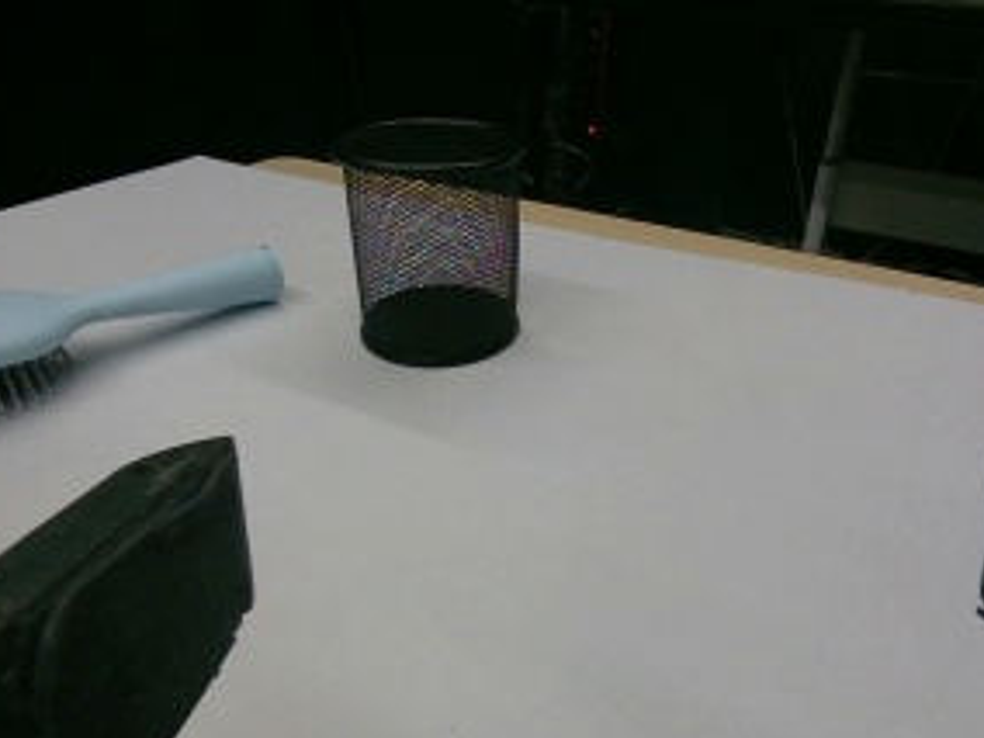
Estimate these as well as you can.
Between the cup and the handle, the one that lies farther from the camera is the handle.
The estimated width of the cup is eight centimetres.
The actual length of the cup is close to twelve centimetres.
